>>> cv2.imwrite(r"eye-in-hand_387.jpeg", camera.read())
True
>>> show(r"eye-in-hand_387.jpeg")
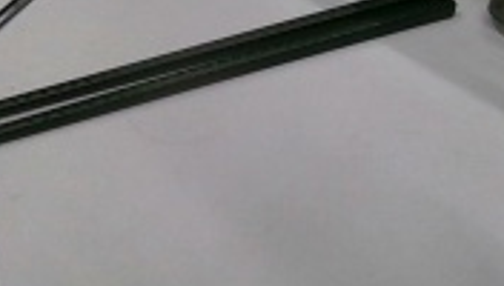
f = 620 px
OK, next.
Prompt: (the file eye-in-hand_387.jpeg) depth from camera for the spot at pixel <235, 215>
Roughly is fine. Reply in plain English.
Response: Its depth is about 17 centimeters.

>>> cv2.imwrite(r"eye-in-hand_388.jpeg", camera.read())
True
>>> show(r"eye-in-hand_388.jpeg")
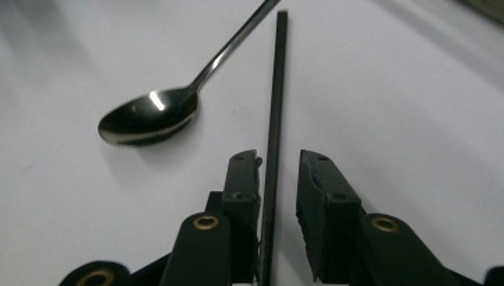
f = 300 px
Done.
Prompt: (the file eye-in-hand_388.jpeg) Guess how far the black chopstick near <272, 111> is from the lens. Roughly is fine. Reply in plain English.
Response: Around 15 centimeters.

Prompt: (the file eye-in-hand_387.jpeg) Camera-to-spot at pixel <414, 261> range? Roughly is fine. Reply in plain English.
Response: Maybe 16 centimeters.

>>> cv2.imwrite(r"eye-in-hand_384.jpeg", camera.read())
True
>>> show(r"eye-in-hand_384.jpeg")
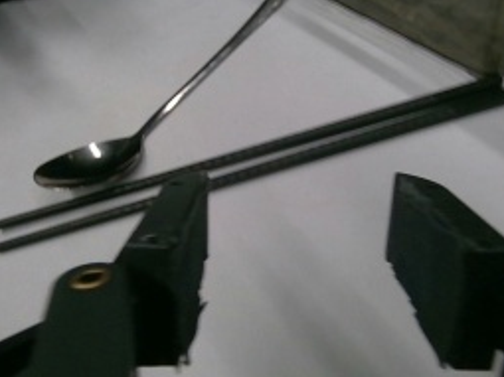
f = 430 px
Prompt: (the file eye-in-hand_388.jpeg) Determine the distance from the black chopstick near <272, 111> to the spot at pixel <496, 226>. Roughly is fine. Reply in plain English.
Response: 10 centimeters

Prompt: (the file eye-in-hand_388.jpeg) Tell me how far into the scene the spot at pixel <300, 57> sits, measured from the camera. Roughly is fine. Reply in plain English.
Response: I'd estimate 16 centimeters.

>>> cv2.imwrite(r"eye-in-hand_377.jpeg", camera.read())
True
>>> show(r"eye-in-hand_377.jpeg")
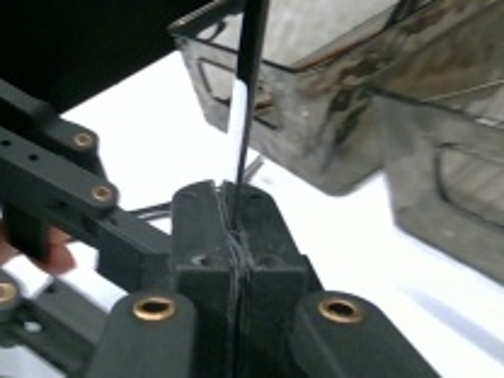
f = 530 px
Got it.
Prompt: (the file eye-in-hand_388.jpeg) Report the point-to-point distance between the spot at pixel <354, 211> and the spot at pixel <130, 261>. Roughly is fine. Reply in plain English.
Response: 10 centimeters or so.

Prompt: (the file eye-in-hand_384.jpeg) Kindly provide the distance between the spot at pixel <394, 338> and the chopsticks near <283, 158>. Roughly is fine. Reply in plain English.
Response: It's about 8 centimeters.

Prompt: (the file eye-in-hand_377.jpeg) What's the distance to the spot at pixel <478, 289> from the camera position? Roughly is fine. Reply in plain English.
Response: Looks like 23 centimeters.

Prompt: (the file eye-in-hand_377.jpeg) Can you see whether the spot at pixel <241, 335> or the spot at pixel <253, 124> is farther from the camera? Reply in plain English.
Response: The spot at pixel <253, 124> is the farther one.

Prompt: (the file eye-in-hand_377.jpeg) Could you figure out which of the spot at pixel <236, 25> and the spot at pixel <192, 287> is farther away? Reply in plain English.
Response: The spot at pixel <236, 25>.

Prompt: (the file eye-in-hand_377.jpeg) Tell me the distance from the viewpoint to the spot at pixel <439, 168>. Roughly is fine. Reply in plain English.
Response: Maybe 22 centimeters.

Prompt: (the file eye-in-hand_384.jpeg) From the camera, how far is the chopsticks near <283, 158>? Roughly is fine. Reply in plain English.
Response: Estimated at 19 centimeters.

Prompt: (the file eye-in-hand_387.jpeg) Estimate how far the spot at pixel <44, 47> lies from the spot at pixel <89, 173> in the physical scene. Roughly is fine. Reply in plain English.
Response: About 6 centimeters.

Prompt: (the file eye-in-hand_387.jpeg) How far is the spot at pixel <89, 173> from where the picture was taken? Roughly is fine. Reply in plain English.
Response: 18 centimeters, roughly.

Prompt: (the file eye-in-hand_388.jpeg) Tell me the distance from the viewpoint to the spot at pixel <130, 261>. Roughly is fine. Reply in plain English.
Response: The camera is 12 centimeters from the spot at pixel <130, 261>.

